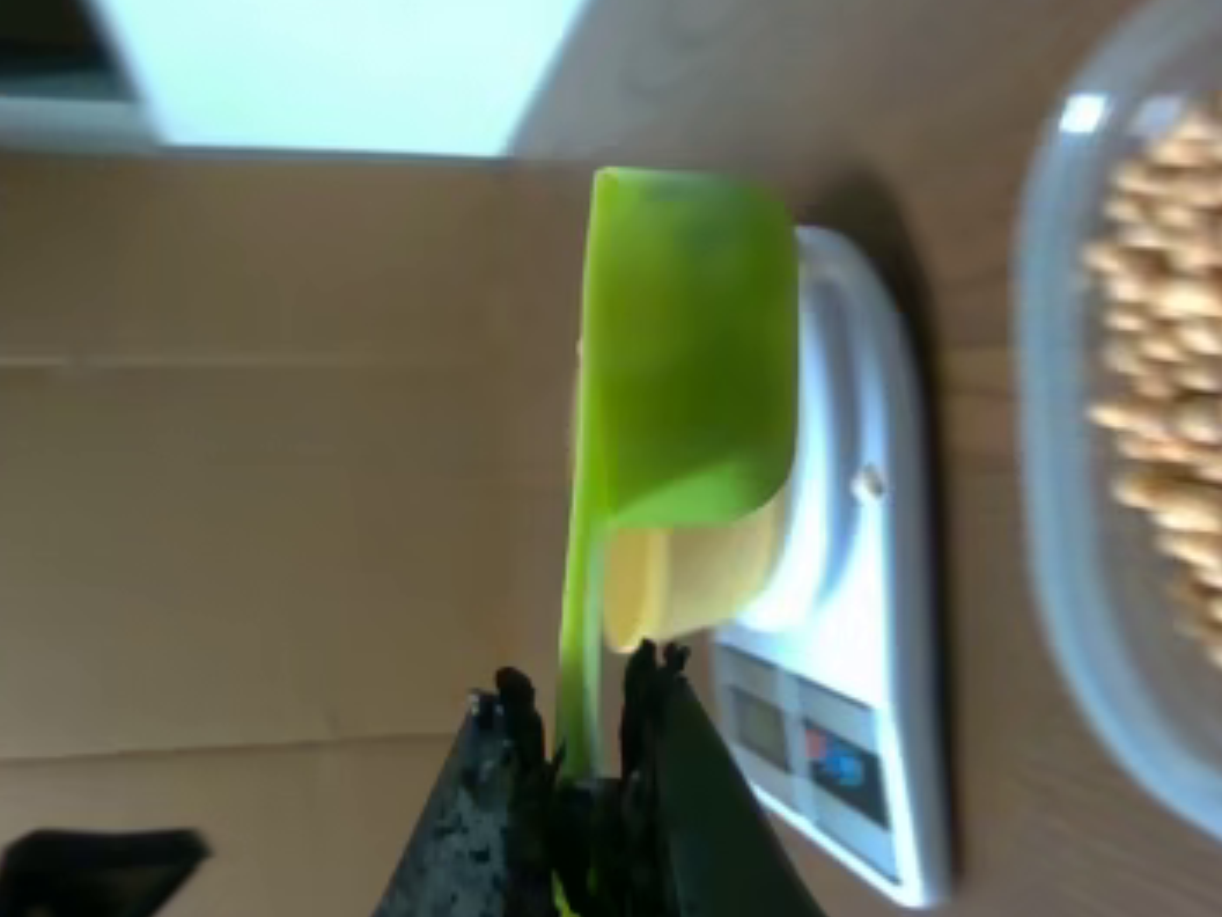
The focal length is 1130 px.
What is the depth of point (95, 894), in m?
0.486
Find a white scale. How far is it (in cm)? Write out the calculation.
Position in the image: (827, 713)
Edges: (801, 231), (837, 858)
Apparent span = sqrt((837 - 801)**2 + (858 - 231)**2) = 628 px
True span ~ 21.4 cm
Depth = focal length * true span / apparent span = 1130 * 21.4 / 628 = 38.5 cm
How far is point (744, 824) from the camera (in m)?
0.070
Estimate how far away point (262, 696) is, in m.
1.124
